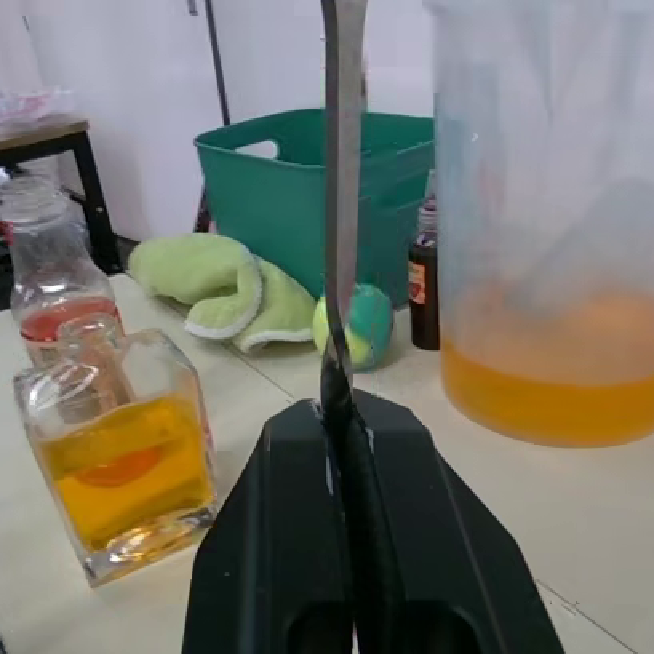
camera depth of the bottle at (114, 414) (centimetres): 30.9
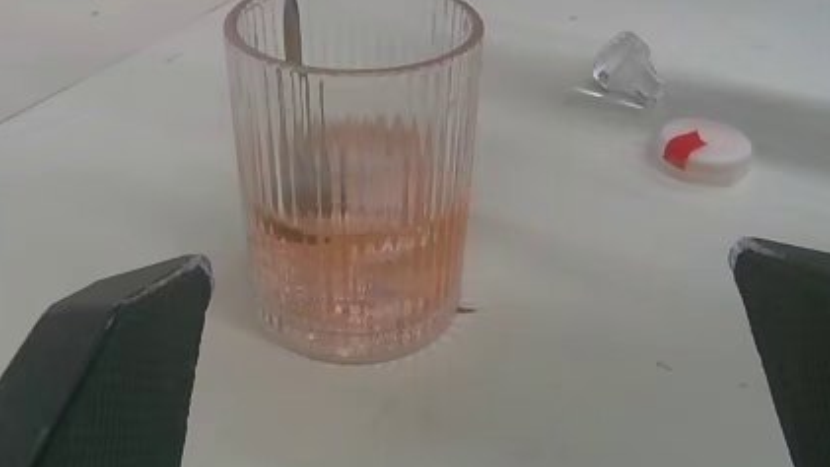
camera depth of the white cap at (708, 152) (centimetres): 32.6
